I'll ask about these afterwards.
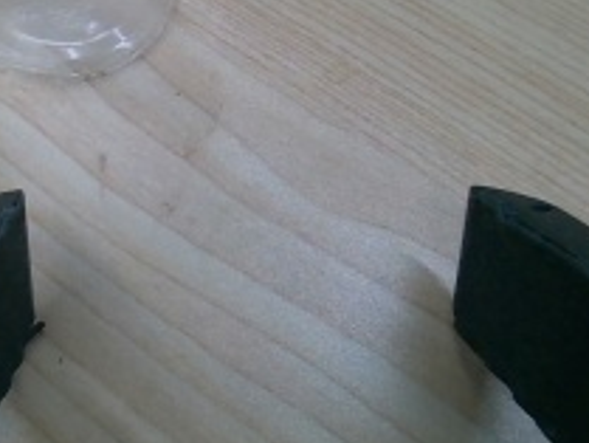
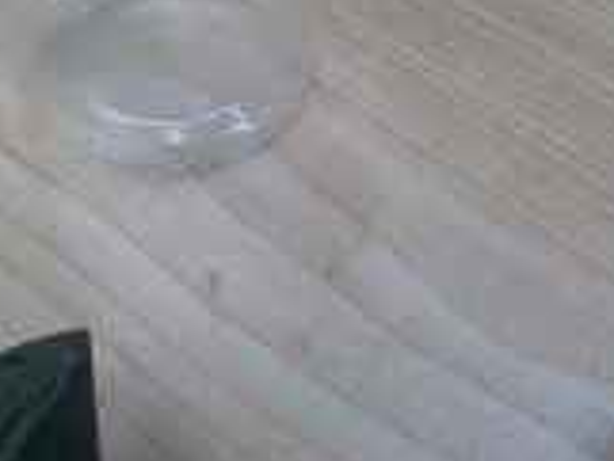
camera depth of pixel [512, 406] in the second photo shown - 10.7 centimeters
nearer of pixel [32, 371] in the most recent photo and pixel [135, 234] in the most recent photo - pixel [32, 371] in the most recent photo
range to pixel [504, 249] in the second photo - 12.1 centimeters
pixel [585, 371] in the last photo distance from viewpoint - 10.9 centimeters
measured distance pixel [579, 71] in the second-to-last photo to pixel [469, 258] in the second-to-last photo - 7.2 centimeters
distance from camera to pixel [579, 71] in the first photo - 13.9 centimeters
